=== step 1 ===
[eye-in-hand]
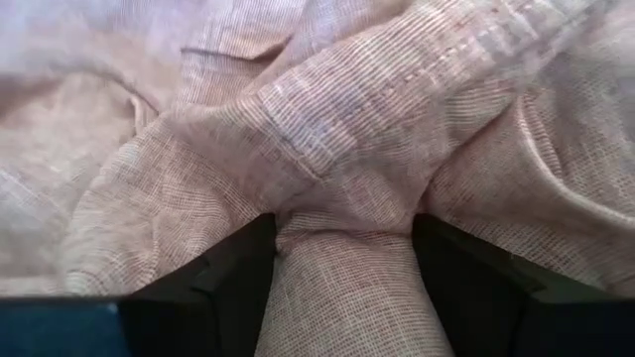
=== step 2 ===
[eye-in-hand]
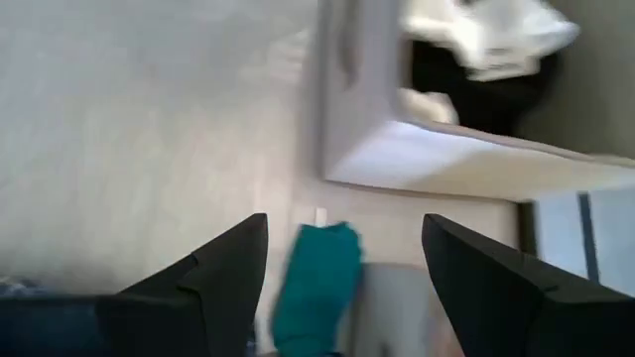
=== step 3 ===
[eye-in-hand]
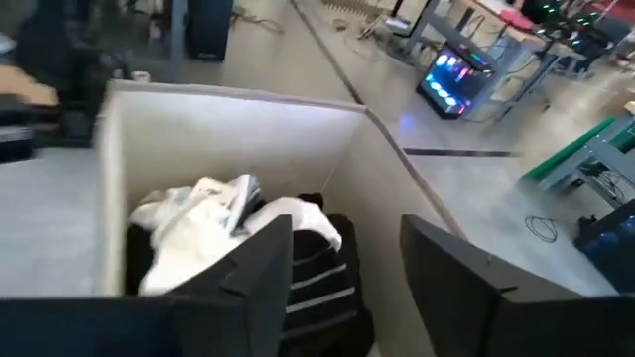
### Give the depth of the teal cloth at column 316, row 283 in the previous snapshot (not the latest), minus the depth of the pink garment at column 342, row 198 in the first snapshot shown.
26.7 centimeters.

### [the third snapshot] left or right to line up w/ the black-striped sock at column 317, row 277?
Left.

